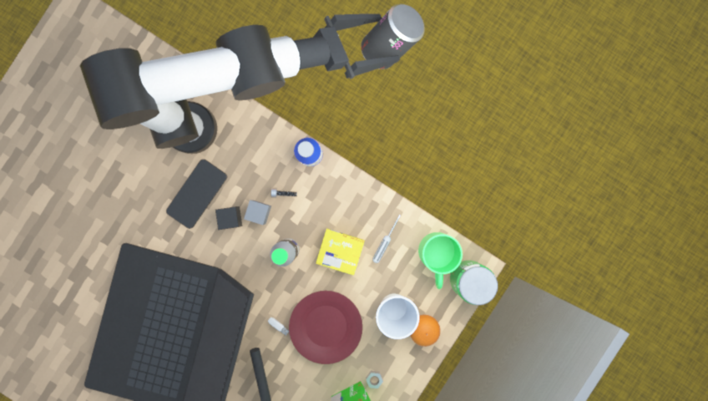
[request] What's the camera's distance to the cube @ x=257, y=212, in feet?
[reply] 4.1 feet
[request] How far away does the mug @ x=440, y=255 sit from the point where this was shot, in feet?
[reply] 4.2 feet
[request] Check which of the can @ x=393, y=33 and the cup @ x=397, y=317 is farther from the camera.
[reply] The cup
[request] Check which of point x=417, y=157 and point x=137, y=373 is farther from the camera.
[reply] Point x=417, y=157
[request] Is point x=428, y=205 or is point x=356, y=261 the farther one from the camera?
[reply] Point x=428, y=205
